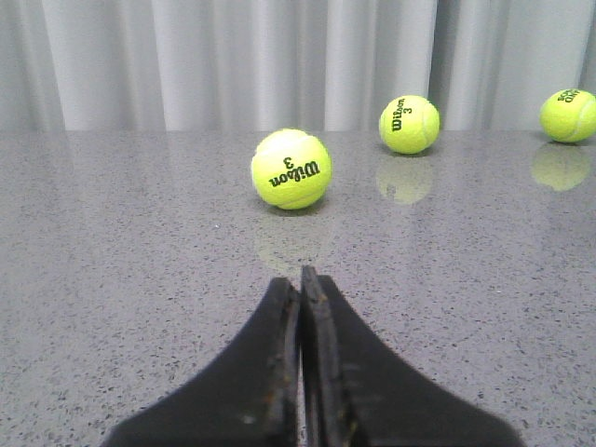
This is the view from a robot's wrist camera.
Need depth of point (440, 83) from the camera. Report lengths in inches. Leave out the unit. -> 25.2
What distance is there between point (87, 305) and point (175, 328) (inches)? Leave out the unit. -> 2.3
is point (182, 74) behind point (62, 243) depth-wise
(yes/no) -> yes
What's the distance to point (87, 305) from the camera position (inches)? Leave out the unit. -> 10.4
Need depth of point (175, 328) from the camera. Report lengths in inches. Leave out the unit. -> 9.6
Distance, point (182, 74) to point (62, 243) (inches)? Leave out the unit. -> 13.9
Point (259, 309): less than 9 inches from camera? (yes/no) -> yes
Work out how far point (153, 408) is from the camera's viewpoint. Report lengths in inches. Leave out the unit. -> 2.5
